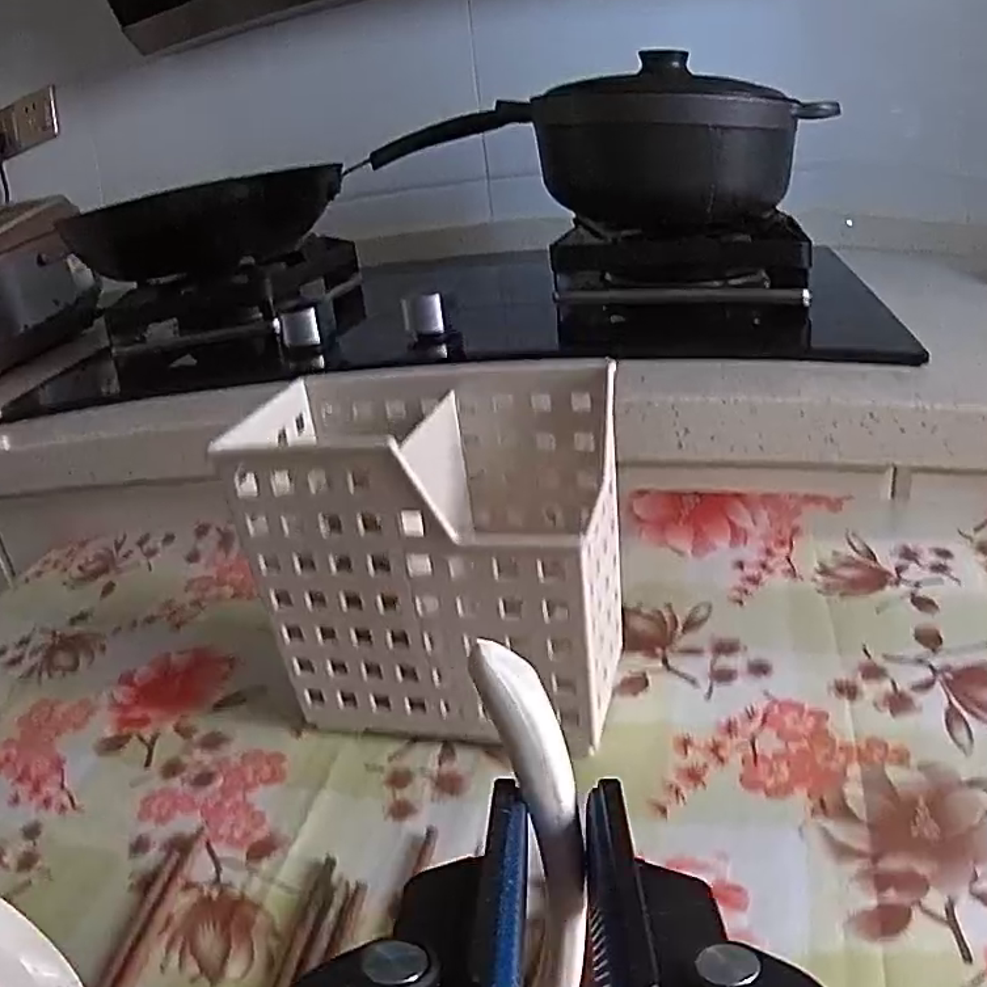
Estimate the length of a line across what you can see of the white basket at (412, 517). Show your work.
Real size ≈ 16.2 cm
Edge pixels: (410, 372), (423, 734)
Apparent size = √((423 − 410)² + (734 − 372)²) = 362 px
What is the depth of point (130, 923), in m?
0.282
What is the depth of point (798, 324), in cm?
53.6
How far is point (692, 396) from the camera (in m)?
0.434
